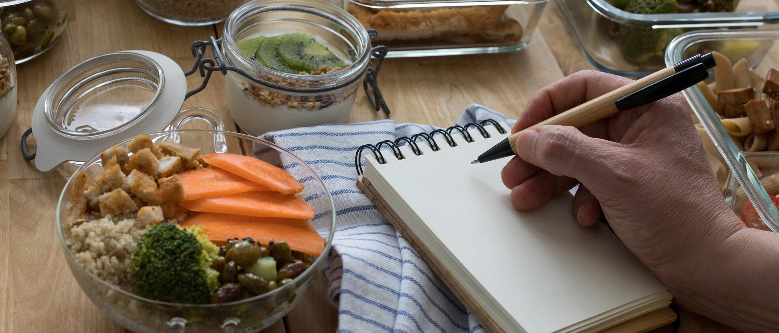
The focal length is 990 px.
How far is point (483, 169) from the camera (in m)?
0.60
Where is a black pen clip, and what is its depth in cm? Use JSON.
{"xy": [664, 87], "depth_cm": 54.8}
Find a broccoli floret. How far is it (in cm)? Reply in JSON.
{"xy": [175, 265], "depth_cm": 46.2}
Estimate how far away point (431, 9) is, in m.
0.74
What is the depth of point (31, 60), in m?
0.67
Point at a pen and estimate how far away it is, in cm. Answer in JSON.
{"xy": [620, 99], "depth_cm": 55.6}
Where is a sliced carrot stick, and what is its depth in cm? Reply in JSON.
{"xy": [259, 233], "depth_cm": 50.5}
